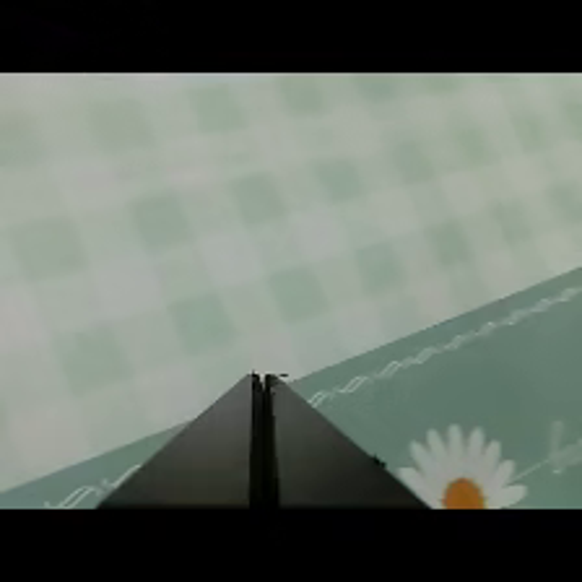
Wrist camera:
**For this image, is the camera closer to the spot at <27, 370> or not, when compared with the spot at <500, 281>?**
Yes

**For this image, is the camera closer to the spot at <575, 255> or not, when compared with the spot at <32, 362>?**
No

**For this image, is the camera closer to the spot at <404, 279> or not, when compared with the spot at <141, 294>?**
No

**Could you estimate how far the spot at <32, 237> is from the camera (cm)?**
39.8

